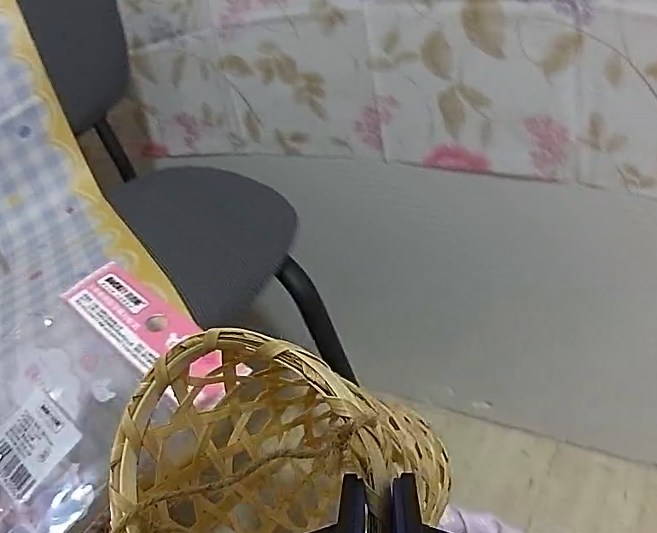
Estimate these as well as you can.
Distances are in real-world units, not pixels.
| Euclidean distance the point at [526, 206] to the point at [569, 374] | 24.4cm. |
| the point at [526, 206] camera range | 54.5cm. |
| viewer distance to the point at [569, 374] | 62.7cm. |
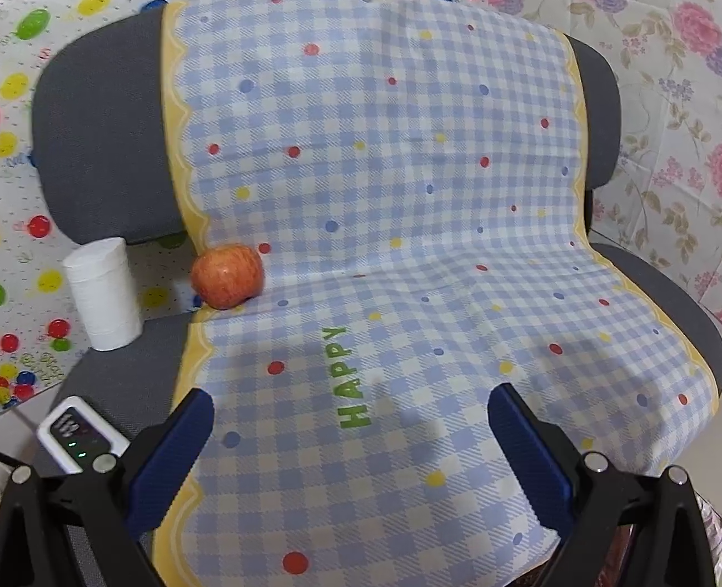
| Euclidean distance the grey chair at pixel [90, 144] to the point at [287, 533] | 40.6cm. |
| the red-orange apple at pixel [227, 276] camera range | 33.7cm. |
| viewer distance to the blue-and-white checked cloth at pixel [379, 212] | 40.6cm. |
